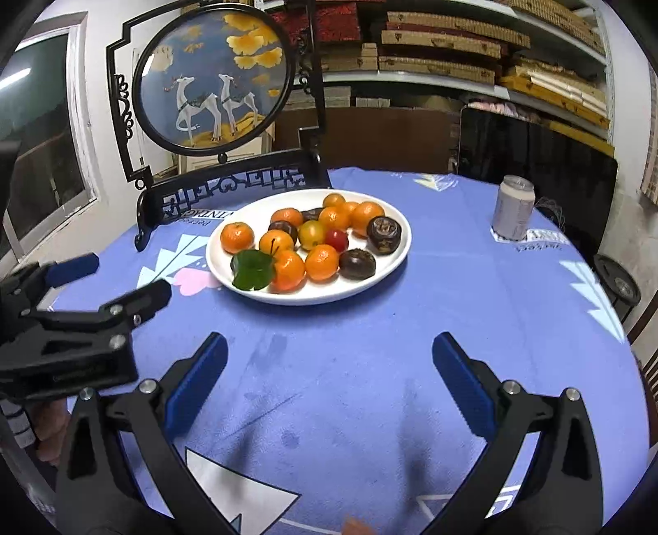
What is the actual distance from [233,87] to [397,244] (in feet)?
1.25

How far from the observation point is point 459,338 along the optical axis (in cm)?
20.1

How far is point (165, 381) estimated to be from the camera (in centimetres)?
6.7

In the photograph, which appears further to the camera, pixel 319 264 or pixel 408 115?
pixel 408 115

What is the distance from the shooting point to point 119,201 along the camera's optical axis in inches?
37.93

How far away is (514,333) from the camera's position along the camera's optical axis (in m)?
0.19

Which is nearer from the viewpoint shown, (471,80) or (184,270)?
(184,270)

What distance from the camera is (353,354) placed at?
0.20m

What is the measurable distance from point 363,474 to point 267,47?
56.3 centimetres

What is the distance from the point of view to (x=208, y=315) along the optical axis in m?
0.24

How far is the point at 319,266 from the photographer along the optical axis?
250 millimetres

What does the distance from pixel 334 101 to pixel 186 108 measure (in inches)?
34.18

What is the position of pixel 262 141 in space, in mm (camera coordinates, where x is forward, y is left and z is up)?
(1093, 321, 576)

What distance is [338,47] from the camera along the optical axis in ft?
2.64

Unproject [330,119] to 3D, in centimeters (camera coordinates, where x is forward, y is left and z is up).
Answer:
(102.5, -0.8, 64.8)

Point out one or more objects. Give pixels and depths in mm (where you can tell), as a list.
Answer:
- white plate (383, 272)
- blue tablecloth (350, 412): 160 mm
- green leaf (253, 270): 215 mm

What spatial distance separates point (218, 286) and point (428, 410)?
0.26 m

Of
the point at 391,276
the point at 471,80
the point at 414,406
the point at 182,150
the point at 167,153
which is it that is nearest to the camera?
the point at 414,406
